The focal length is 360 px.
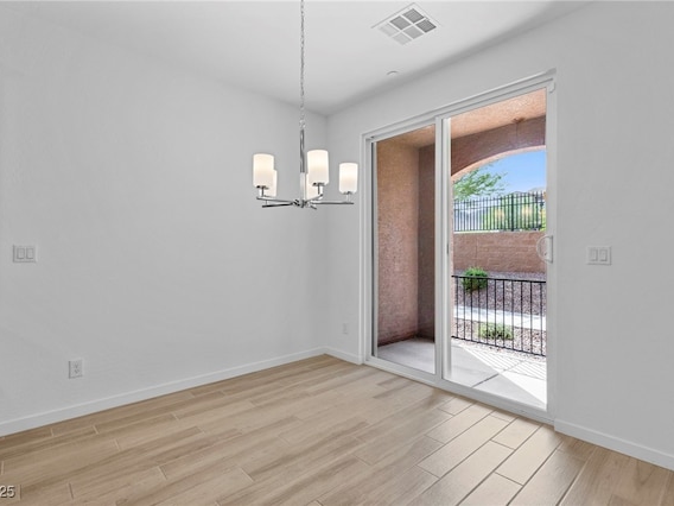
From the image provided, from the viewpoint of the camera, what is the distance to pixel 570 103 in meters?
2.47

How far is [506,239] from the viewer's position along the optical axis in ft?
9.76

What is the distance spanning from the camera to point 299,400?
2969mm

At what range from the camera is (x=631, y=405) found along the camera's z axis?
2220 mm

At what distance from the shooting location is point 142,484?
1.89 meters

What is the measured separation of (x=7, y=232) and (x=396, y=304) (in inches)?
128

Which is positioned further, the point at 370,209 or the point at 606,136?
the point at 370,209

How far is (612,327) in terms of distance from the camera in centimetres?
230

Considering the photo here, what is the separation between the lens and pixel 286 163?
3.96 meters

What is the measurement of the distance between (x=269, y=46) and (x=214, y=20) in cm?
46

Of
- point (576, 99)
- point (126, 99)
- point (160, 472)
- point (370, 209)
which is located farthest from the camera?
point (370, 209)

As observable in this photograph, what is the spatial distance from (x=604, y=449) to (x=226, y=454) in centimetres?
232

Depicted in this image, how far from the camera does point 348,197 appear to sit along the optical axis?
407cm

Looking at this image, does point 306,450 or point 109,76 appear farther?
point 109,76

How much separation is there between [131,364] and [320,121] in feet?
10.5

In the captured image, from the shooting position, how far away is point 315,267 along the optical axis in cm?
422

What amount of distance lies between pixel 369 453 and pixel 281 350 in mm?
1888

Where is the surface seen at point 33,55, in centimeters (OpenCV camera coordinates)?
(-210, -137, 247)

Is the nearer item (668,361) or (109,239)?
(668,361)

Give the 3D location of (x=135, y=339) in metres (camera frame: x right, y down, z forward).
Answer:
(-1.65, 0.70, 2.93)

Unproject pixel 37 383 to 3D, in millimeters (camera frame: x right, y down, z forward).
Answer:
(-2083, 903, 2470)

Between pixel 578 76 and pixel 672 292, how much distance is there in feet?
4.77

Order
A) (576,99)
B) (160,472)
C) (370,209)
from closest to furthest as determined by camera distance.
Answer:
(160,472)
(576,99)
(370,209)
